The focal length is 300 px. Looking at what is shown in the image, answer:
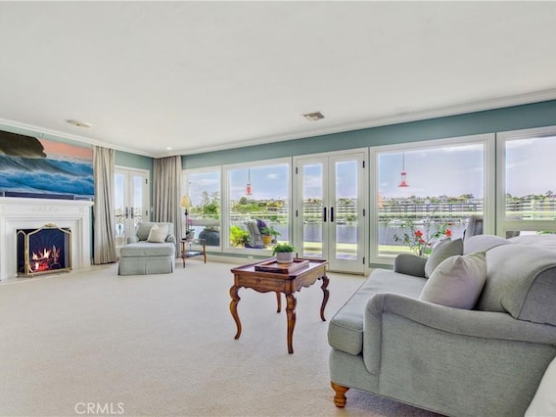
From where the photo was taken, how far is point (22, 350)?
2.18 m

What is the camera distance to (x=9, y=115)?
4330mm

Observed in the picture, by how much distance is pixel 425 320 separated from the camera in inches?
53.4

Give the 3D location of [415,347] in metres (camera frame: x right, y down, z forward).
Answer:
(0.63, 0.63, 1.37)

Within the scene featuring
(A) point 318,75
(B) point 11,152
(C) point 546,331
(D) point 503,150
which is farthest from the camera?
(B) point 11,152

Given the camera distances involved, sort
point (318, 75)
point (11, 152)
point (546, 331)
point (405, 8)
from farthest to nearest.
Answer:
point (11, 152), point (318, 75), point (405, 8), point (546, 331)

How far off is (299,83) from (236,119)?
153 cm

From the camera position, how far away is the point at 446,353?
1318 millimetres

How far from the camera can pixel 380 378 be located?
4.76 feet

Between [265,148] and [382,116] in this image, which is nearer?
[382,116]

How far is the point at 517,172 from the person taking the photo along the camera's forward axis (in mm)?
3901

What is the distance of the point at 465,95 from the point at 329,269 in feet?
10.5

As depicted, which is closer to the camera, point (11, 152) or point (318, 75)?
point (318, 75)

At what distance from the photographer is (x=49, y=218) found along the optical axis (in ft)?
16.4

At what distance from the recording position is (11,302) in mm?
3347

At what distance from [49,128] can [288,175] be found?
4104 millimetres

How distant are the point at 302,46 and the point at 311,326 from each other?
2.43 m

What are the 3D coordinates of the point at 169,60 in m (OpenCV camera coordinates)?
(-0.99, -1.36, 2.75)

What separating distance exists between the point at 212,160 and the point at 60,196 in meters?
2.84

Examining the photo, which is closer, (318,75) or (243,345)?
(243,345)

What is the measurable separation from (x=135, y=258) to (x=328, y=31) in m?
4.38

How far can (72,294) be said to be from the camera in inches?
147

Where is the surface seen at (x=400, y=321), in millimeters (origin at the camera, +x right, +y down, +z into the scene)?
(574, 528, 1405)
